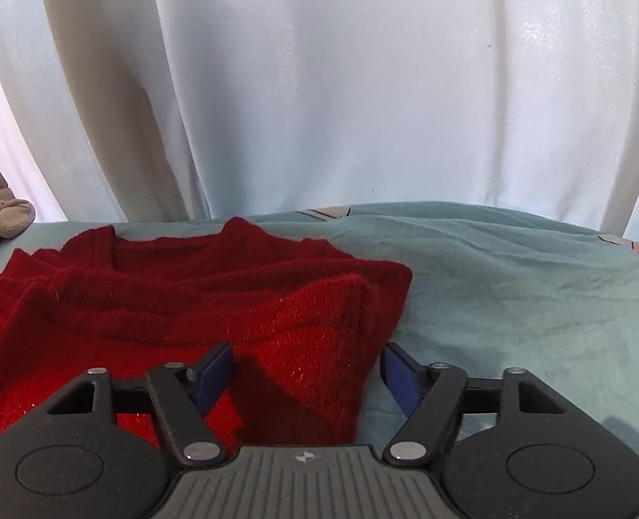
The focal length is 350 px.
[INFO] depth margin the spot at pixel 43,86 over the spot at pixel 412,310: 11.3 cm
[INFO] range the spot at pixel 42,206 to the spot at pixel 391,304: 69.0 cm
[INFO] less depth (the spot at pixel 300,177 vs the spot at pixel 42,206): the spot at pixel 300,177
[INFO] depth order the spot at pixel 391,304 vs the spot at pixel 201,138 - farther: the spot at pixel 201,138
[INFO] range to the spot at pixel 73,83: 30.5 cm
